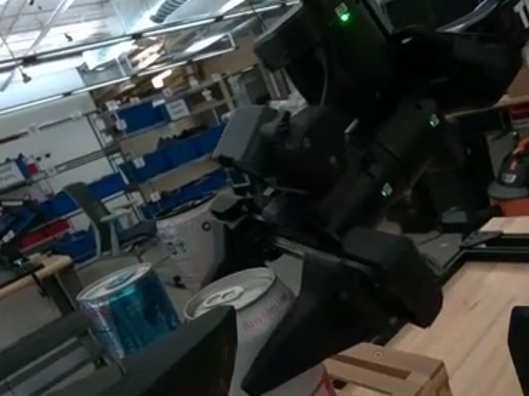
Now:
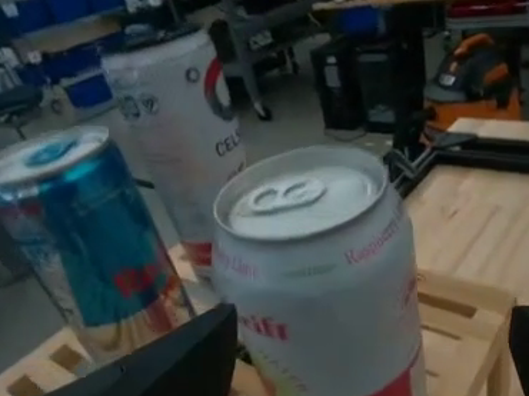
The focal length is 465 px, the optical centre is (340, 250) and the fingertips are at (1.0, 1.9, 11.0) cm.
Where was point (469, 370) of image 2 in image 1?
out of view
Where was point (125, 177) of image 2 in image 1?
[161, 292]
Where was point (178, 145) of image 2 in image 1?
[198, 270]
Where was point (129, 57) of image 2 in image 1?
[170, 220]
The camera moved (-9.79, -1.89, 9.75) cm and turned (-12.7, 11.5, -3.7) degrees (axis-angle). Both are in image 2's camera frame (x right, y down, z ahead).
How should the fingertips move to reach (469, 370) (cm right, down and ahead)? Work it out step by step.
In image 1: out of view, so can't triangulate
Depth ≈ 22.4 cm
Right of the camera = (x - centre x) × depth / focal length = (469 - 340) × 22.4 / 465 = 6.2 cm
Down from the camera = (y - centre y) × depth / focal length = (370 - 250) × 22.4 / 465 = 5.8 cm
From the fingertips = (right, down, depth) - fingertips = (6.2, 5.8, 22.4) - (1.0, 1.9, 11.0) = (5.2, 3.9, 11.4) cm
If I closed now, would that point be between the fingertips? no
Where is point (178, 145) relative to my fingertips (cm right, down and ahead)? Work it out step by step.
In image 1: (198, 270)
Lens distortion: small
Corrected for the turn = (198, 270) rotated by (12.7, -11.5, 3.7) degrees = (86, 149)
Parallax in x = 86 - 178 = -92 px
Pixels from centre = 86 - 340 = -254 px
Depth = (focal length × move right - pixels from centre × move ahead) / parallax = (465 × (-9.79) - (-254) × 9.75) / (-92) = (-4552.35 - (-2476.5)) / (-92) = -2075.85 / (-92) = 22.6 cm
Right of the camera = (x - centre x) × depth / focal length = (178 - 340) × 22.6 / 465 = -7.9 cm
Down from the camera = (y - centre y) × depth / focal length = (145 - 250) × 22.6 / 465 = -5.1 cm
From the fingertips = (right, down, depth) - fingertips = (-7.9, -5.1, 22.6) - (1.0, 1.9, 11.0) = (-8.9, -7.0, 11.6) cm
If I closed now, would that point be between the fingertips? no
